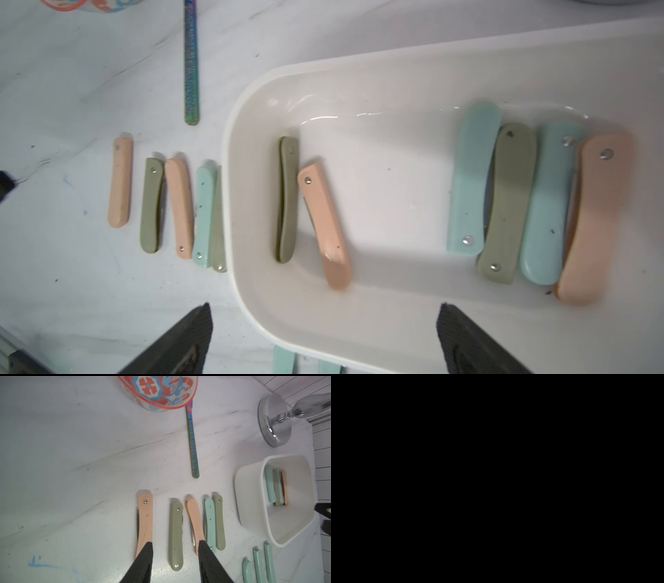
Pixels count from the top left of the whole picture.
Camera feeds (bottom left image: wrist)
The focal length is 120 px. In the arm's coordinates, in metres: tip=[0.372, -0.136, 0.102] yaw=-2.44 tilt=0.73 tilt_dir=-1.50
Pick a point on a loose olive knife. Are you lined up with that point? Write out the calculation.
Loose olive knife: pixel (176, 519)
Going straight down, the gripper lands at: (171, 546)
Error right in the image ≈ 0.050 m
Error up in the image ≈ 0.001 m
Image right, in the arm's axes = (cos(yaw), sin(yaw)) = (cos(-2.44), sin(-2.44)) = (-0.764, -0.645)
Image up, in the arm's axes = (-sin(yaw), cos(yaw)) = (0.645, -0.764)
Move = error right · image right + error up · image up = 0.050 · (-0.764, -0.645) + 0.001 · (0.645, -0.764) = (-0.038, -0.033) m
New position = tip + move = (0.372, -0.136) + (-0.038, -0.033) = (0.334, -0.169) m
Distance to move = √((-0.038)² + (-0.033)²) = 0.050 m
Lined up (within 0.02 m)? 0.050 ≥ 0.02, so no
